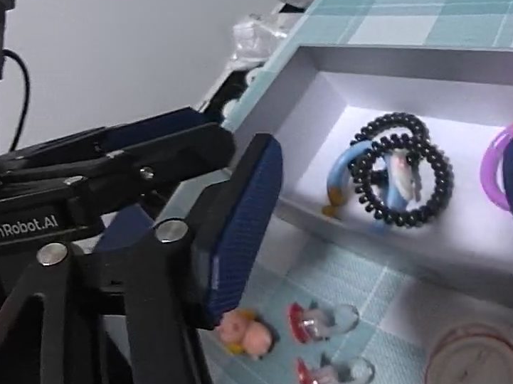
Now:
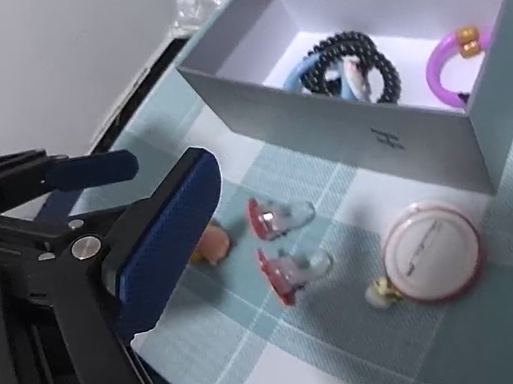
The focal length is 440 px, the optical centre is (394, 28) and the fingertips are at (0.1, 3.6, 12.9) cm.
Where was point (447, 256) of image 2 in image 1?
out of view
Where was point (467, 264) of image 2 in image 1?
out of view
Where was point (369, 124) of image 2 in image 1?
[416, 241]
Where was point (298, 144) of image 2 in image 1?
[344, 241]
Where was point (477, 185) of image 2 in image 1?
out of view
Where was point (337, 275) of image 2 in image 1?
out of view
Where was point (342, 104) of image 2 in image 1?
[388, 211]
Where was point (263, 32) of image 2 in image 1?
[309, 106]
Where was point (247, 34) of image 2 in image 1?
[293, 108]
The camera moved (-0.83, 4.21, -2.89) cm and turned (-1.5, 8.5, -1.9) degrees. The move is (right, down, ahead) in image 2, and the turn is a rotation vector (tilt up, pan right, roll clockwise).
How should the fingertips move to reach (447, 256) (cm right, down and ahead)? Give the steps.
Match in image 1: out of view, so can't triangulate
Depth ≈ 16.1 cm
Right of the camera ≈ 2.2 cm
Down from the camera ≈ 9.3 cm
From the fingertips = (right, down, depth) - fingertips = (2.2, 9.3, 16.1) - (0.1, 3.6, 12.9) = (2.1, 5.7, 3.2) cm
Between the fingers? no
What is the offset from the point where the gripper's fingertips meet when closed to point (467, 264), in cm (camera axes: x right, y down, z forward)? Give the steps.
Match in image 1: out of view, so can't triangulate
Depth ≈ 15.6 cm
Right of the camera ≈ 2.9 cm
Down from the camera ≈ 9.4 cm
From the fingertips = (right, down, depth) - fingertips = (2.9, 9.4, 15.6) - (0.1, 3.6, 12.9) = (2.8, 5.8, 2.7) cm
Between the fingers? no
